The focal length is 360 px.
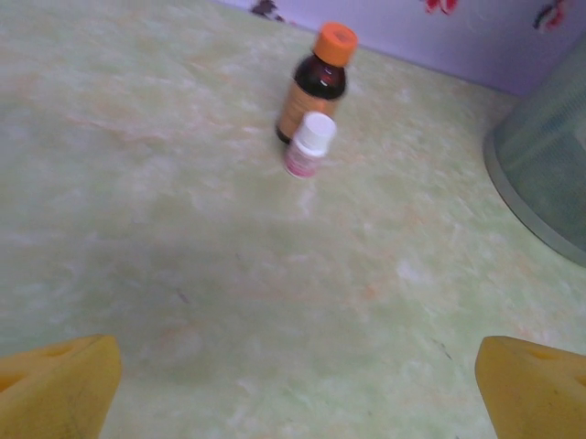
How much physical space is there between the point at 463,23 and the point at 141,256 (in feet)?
1.599

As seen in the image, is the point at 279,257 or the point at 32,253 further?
the point at 279,257

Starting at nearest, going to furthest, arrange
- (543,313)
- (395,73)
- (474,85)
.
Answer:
(543,313), (395,73), (474,85)

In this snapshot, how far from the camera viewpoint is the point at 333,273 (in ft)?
0.871

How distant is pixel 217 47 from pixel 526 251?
0.366 m

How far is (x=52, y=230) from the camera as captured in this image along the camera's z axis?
0.218m

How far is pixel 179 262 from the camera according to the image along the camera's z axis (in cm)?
23.3

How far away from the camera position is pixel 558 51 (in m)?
0.500

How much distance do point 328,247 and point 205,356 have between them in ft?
0.388

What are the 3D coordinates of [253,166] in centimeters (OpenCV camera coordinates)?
(-3.3, -4.3, 29.4)

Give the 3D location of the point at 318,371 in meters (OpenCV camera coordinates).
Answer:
(0.016, 0.095, 0.224)

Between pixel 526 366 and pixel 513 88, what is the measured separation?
0.598 m

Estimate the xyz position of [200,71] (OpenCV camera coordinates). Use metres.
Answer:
(-0.086, -0.138, 0.335)

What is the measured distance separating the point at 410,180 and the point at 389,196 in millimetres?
37

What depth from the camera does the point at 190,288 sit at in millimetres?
226

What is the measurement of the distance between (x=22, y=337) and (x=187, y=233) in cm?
10.5

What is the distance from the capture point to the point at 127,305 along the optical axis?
0.210 m

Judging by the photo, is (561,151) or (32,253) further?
(561,151)

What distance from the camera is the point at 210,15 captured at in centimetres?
38.8

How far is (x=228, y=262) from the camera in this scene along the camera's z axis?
24.4 cm

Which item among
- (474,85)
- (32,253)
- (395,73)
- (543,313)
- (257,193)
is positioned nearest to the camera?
(32,253)

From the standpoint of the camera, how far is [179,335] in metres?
0.210

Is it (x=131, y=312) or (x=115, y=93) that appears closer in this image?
(x=131, y=312)
